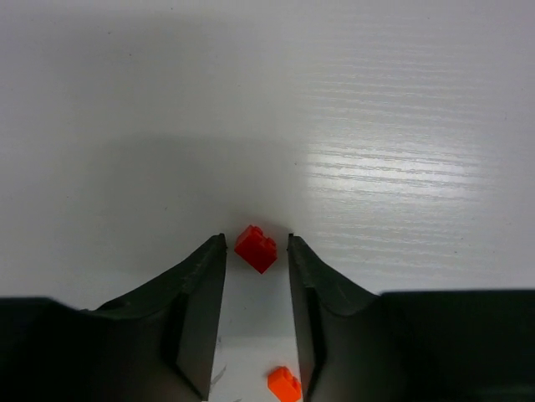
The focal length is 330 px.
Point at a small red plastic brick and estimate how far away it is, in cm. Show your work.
Position in the image: (257, 249)
Edge pixels: (241, 234), (272, 262)
Size in the image = sqrt((272 - 241)^2 + (262 - 234)^2) = 42 px
Real size: about 1.8 cm
Depth = focal length * real size / size in the image = 330 * 1.8 / 42 = 14.1 cm
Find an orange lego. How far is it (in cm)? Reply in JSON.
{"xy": [282, 384], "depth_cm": 16.0}
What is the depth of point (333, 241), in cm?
15.1
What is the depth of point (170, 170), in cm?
14.2
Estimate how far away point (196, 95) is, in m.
0.136
